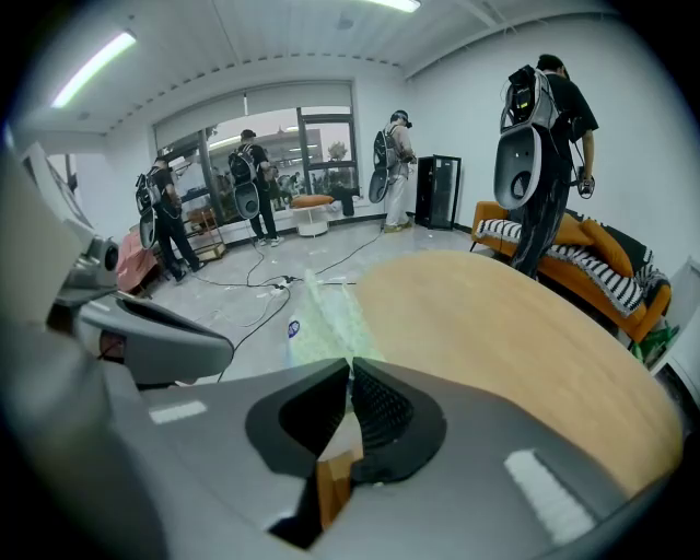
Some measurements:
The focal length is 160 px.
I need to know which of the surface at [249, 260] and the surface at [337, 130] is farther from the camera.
The surface at [337, 130]
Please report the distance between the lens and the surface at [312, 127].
6.9 ft
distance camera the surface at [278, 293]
3.8 ft
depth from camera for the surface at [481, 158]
4.7 ft
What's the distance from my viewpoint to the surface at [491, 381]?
0.5 ft
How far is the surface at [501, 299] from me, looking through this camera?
0.9 ft
